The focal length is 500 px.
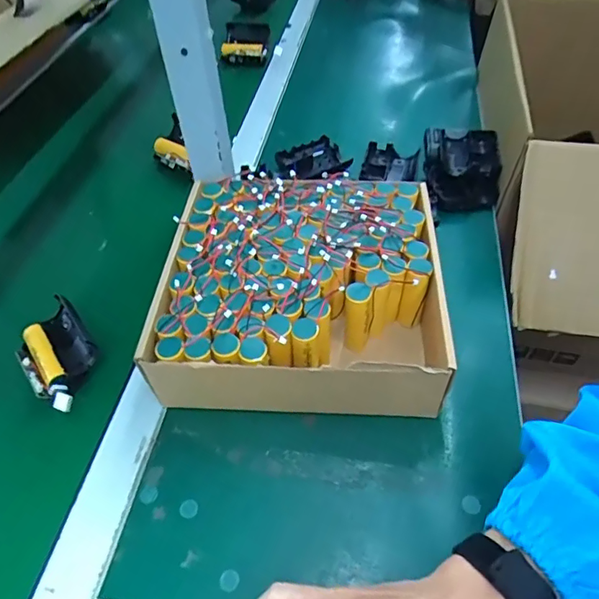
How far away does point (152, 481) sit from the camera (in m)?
0.397

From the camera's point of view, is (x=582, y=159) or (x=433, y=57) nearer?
(x=582, y=159)

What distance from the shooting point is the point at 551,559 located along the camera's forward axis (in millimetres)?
282

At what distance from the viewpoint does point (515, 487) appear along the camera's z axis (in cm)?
32.8

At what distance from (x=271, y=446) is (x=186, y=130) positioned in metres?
0.329

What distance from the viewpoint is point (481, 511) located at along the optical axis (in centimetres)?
36.9

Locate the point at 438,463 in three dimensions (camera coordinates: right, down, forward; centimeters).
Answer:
(10.9, 12.8, 39.4)

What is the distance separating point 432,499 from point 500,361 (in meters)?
0.156

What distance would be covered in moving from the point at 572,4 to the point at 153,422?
795mm

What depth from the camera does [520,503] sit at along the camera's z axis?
0.998 ft

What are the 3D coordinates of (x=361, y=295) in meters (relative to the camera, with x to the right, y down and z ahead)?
(0.051, -0.003, 0.416)

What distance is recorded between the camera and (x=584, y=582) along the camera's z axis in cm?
27.9

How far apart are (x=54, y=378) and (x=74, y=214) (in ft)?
2.403

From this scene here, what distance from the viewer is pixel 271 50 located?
0.874 metres

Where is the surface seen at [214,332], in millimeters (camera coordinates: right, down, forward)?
(-67, 26, 401)

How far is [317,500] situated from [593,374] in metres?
0.579

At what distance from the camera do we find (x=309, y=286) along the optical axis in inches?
16.64

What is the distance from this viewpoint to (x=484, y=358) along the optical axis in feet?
1.520

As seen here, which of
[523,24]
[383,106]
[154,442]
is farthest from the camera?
[383,106]

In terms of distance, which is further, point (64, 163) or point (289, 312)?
point (64, 163)

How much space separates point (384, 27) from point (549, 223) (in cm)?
56.5

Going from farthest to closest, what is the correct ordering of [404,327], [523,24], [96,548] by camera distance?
1. [523,24]
2. [404,327]
3. [96,548]

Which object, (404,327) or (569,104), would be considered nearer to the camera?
(404,327)
